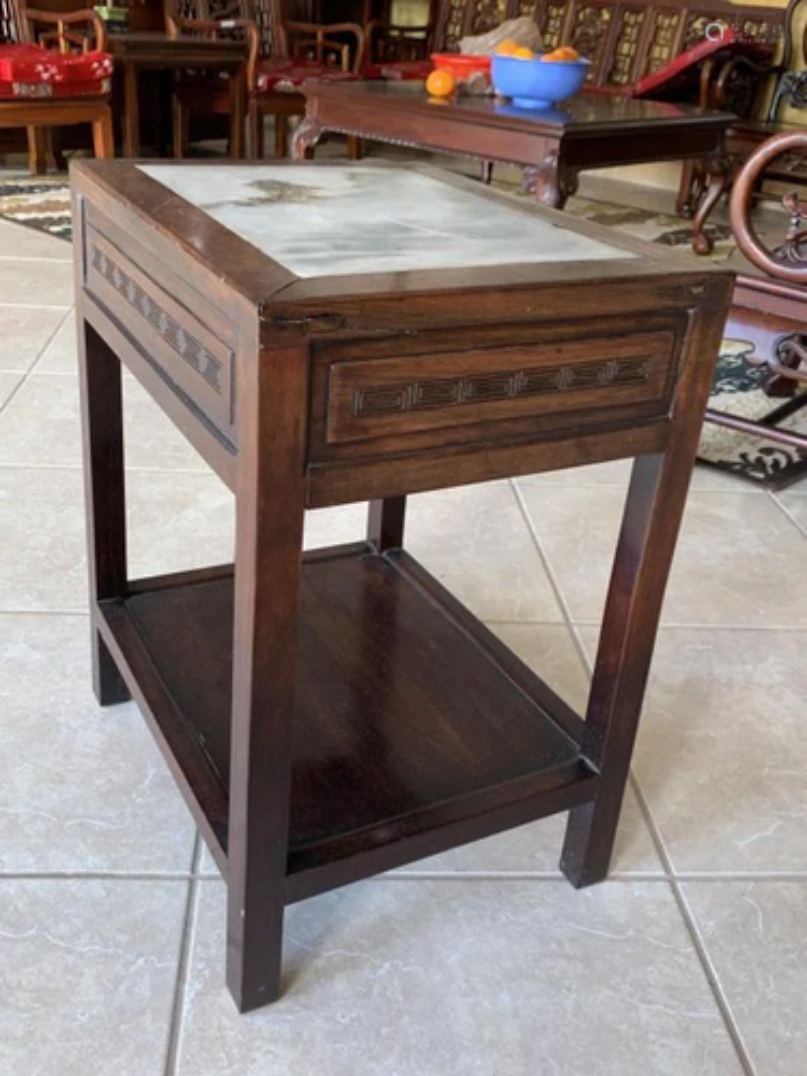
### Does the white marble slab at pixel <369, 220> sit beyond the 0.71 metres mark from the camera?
Yep.

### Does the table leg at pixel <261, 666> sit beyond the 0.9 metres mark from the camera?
Yep.

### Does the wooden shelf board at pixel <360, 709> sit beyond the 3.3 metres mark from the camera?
Nope.

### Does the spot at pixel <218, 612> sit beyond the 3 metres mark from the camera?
Nope.

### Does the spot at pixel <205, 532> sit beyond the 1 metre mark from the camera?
Yep.

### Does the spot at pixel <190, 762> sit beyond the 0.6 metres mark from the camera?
Yep.

